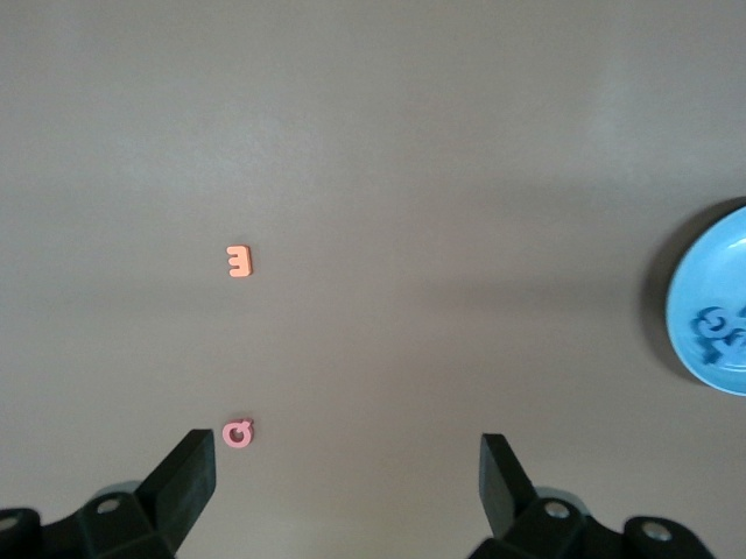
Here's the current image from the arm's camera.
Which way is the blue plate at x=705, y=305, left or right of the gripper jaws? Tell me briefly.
Should be right.
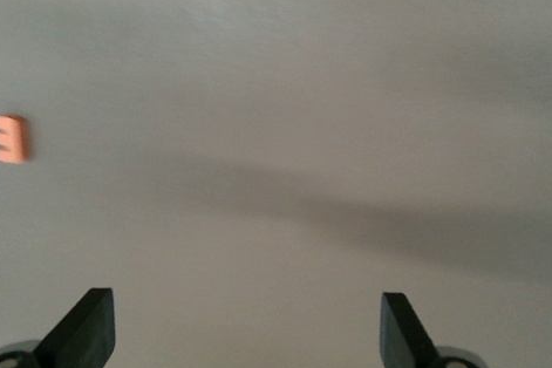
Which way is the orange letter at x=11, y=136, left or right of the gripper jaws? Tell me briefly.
Should be left.
